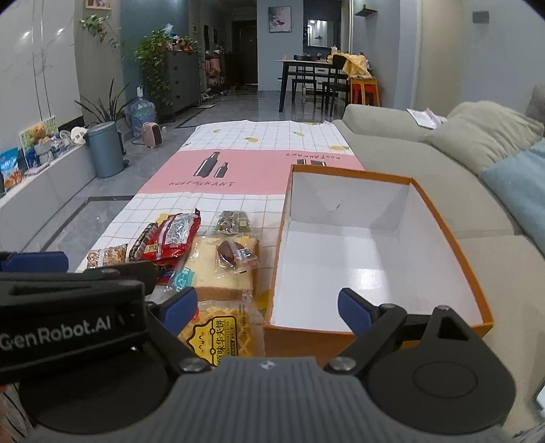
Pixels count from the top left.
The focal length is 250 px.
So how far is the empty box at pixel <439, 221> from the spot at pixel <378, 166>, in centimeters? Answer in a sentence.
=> The distance of the empty box at pixel <439, 221> from the spot at pixel <378, 166> is about 44.8 centimeters.
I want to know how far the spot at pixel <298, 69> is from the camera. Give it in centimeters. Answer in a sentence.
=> Measured from the camera, the spot at pixel <298, 69> is 321.0 centimeters away.
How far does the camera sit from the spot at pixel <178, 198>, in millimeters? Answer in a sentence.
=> The depth of the spot at pixel <178, 198> is 522 millimeters.
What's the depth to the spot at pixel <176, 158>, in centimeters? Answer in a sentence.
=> The distance from the camera to the spot at pixel <176, 158> is 72.1 centimeters.
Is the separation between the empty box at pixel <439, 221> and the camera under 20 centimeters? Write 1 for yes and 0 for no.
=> 0
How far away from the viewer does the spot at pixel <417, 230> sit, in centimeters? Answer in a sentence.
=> The spot at pixel <417, 230> has a depth from the camera of 34.1 centimeters.
